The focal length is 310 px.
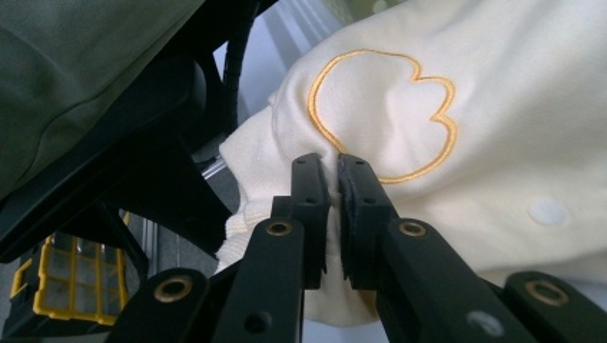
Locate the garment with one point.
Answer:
[501,143]

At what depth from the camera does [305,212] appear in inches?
3.26

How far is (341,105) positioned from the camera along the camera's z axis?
13.6 cm

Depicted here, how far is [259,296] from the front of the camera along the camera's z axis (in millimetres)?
55
